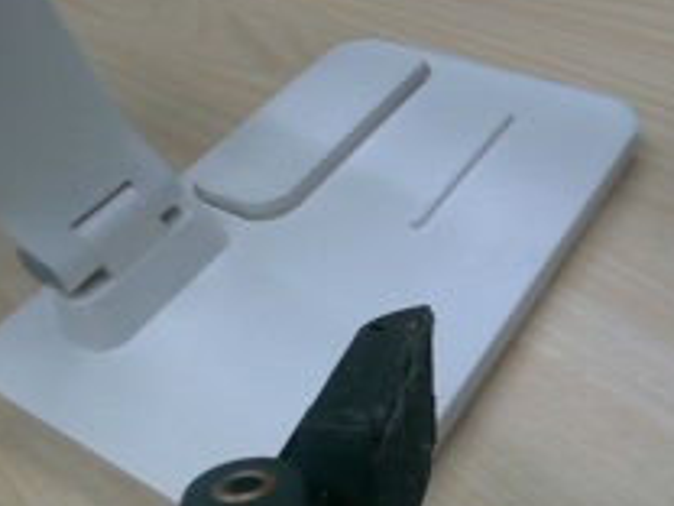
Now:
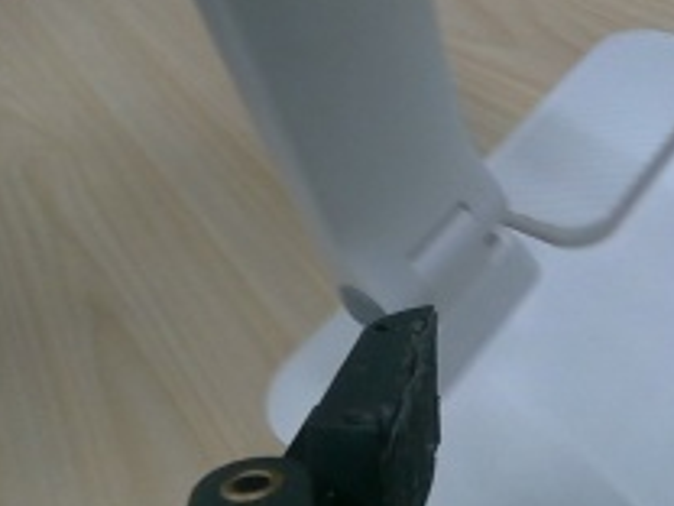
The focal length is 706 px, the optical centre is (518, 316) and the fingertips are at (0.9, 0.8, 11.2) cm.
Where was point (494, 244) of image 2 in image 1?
[173, 216]
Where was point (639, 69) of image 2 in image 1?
[354, 72]
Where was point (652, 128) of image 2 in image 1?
[347, 120]
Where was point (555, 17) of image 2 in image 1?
[315, 42]
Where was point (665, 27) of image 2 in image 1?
[398, 40]
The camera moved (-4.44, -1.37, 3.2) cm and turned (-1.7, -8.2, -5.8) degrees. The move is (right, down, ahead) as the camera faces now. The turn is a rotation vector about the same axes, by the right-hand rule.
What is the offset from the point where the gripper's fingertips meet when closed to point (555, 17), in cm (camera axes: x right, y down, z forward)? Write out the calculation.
In image 1: (315, 42)
Lens distortion: small
Without the rotation = (315, 42) rotated by (1.7, 8.2, 5.8) degrees = (448, 12)
Disparity in x = 448 - 555 = -107 px
Pixels from centre = 448 - 518 = -70 px
Depth = (focal length * move right - pixels from centre * move ahead) / disparity = (706 * (-4.44) - (-70) * 3.2) / (-107) = (-3134.64 - (-224)) / (-107) = -2910.64 / (-107) = 27.2 cm
Right of the camera = (x - centre x) * depth / focal length = (555 - 518) * 27.2 / 706 = 1.4 cm
Down from the camera = (y - centre y) * depth / focal length = (17 - 316) * 27.2 / 706 = -11.5 cm
Offset = (right, down, depth) - fingertips = (1.4, -11.5, 27.2) - (0.9, 0.8, 11.2) = (0.5, -12.3, 16.0) cm
Between the fingers? no
